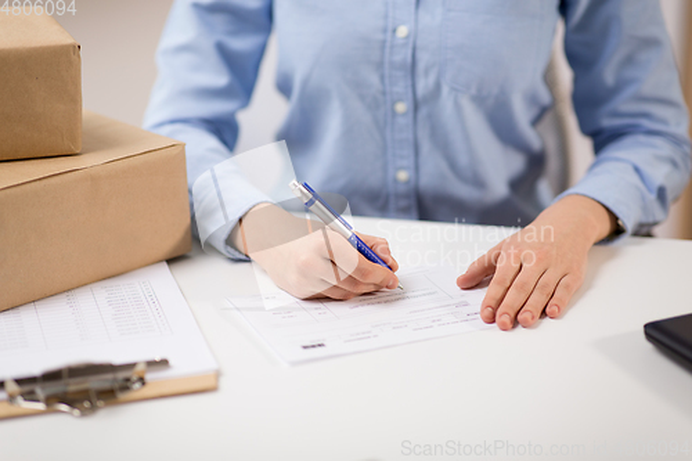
Give the depth of the blue ballpoint pen relative to the camera. Give it in millimetres. A rough figure will do.
It's about 746 millimeters away.
What's the depth of the printed form on desk at column 361, row 317 in this frame, in millimetres? A rough figure will do.
Roughly 738 millimeters.
Distance of the surface at column 216, row 13 from the lens, in millimetres? A rough figure will do.
Approximately 1099 millimeters.
What depth does the camera see the surface at column 36, row 177 at, in millimetres? A rough figure will do.
725 millimeters, roughly.
Let me check the distance from the printed form on desk at column 361, row 317 to the surface at column 247, row 290. Give it in millimetres. A rough figure will do.
approx 129 millimeters
camera to the surface at column 7, row 96 distance pls
Give it in millimetres. A rough figure will do.
I'd say 740 millimeters.
